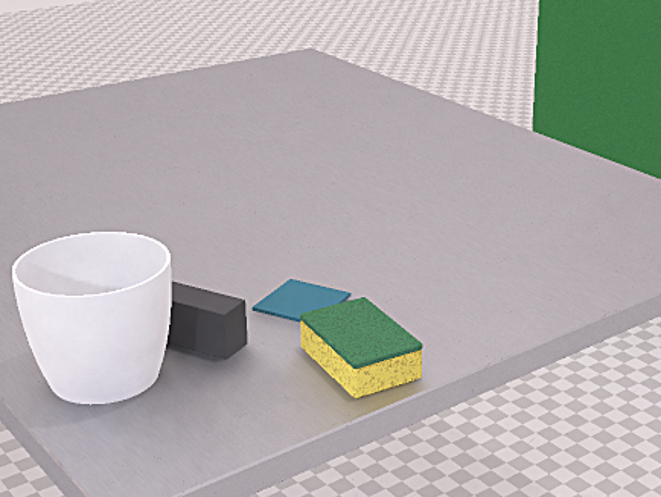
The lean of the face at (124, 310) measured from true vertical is 2 deg.
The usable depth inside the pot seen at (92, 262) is 10.3 centimetres.
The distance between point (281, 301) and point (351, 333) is 14.8 centimetres.
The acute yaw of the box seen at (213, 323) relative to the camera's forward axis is 59 deg.
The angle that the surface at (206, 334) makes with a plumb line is 0 deg.
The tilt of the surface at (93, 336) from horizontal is 84 deg.
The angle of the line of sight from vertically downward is 65 deg.
